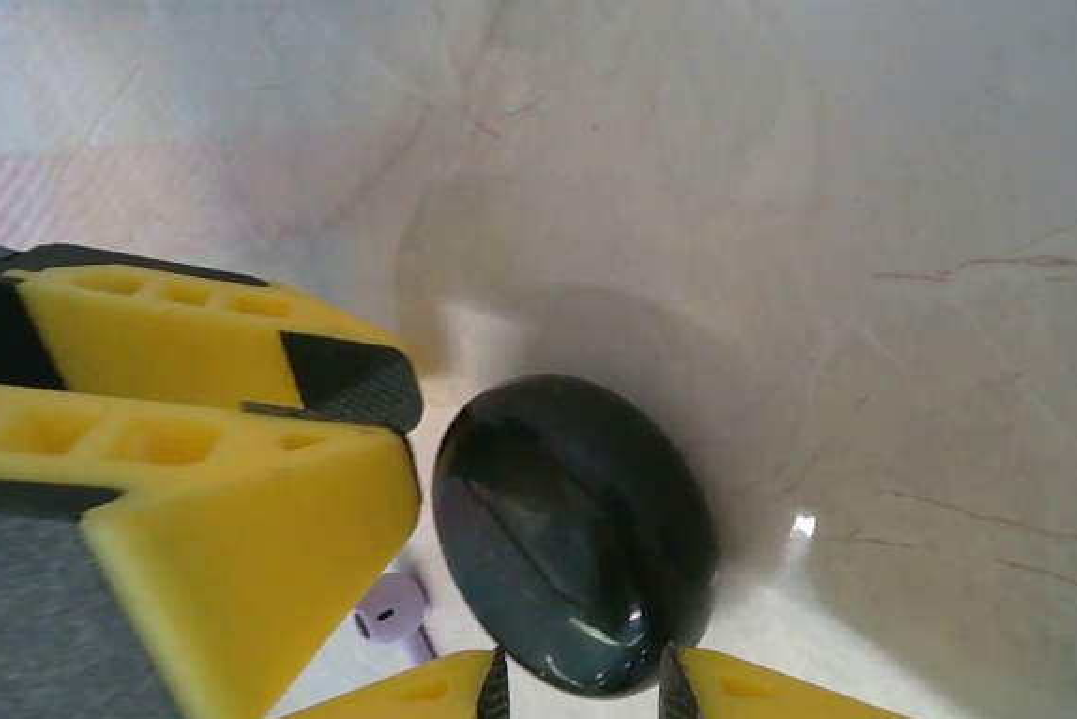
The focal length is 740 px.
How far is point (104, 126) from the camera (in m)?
0.216
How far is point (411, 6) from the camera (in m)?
0.112
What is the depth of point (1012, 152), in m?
0.066
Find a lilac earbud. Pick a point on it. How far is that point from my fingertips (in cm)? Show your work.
Where the fingertips would meet: pixel (582, 686), depth: about 9.3 cm
Lilac earbud: pixel (389, 616), depth: about 16.6 cm
Forward = object depth - fingertip depth = 16.6 - 9.3 = 7.3 cm
Right of the fingertips: about -4.2 cm
Down from the fingertips: about 1.2 cm
Straight-line distance = sqrt(forward^2 + right^2 + down^2) = sqrt(7.3^2 + (-4.2)^2 + 1.2^2) = 8.5 cm
